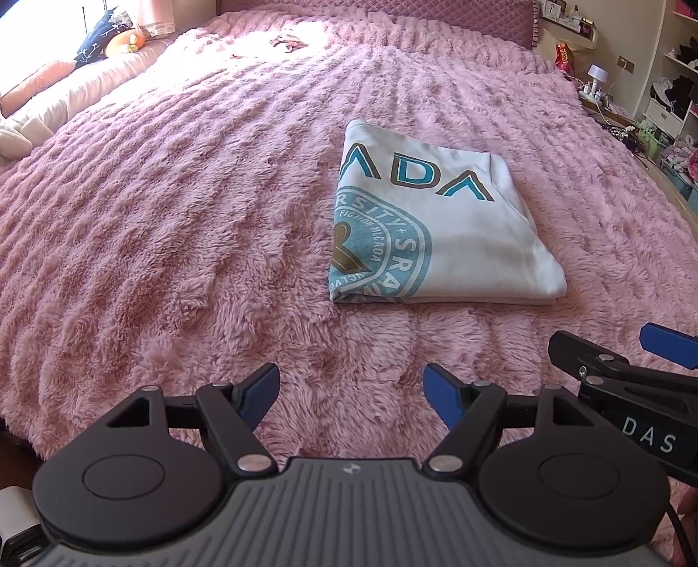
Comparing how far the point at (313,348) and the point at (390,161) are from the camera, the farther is the point at (390,161).
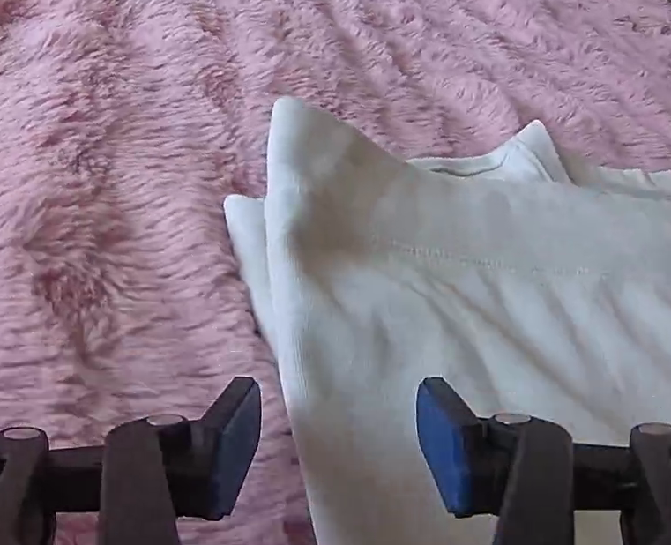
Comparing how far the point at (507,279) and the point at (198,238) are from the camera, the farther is the point at (507,279).
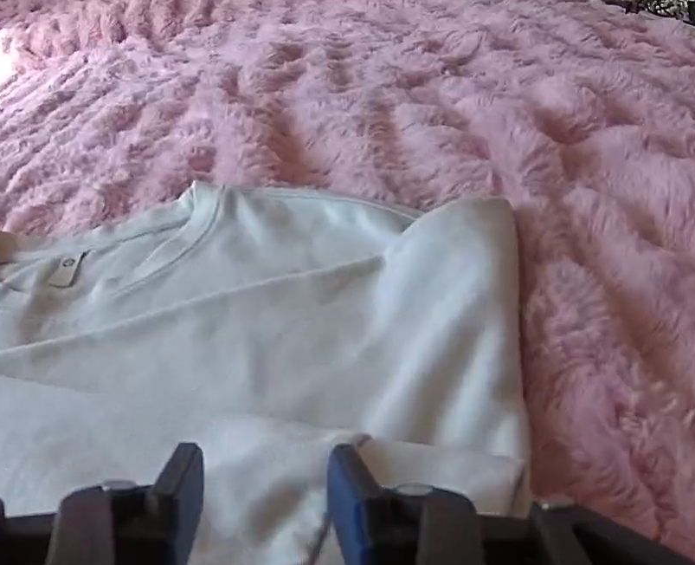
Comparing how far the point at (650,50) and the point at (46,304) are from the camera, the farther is the point at (650,50).
